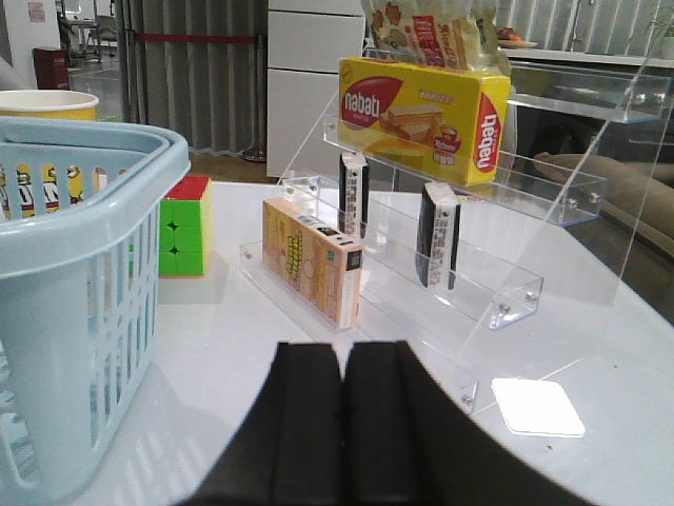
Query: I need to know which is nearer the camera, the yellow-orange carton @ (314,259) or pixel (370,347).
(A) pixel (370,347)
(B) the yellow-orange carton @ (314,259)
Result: A
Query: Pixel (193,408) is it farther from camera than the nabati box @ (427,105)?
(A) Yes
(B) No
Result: B
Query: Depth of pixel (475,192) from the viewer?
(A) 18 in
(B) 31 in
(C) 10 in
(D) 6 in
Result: A
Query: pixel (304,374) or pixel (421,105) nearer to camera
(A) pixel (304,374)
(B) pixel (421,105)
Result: A
